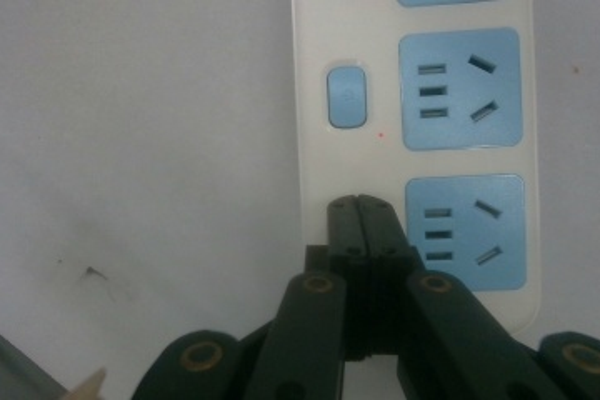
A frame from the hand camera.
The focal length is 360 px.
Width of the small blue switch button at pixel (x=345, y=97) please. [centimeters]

1.1

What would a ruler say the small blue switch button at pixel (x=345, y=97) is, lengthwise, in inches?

0.7

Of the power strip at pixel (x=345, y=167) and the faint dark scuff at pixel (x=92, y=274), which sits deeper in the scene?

faint dark scuff

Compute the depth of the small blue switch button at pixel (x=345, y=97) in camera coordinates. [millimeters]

106

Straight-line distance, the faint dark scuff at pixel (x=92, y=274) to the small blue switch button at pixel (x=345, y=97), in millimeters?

121

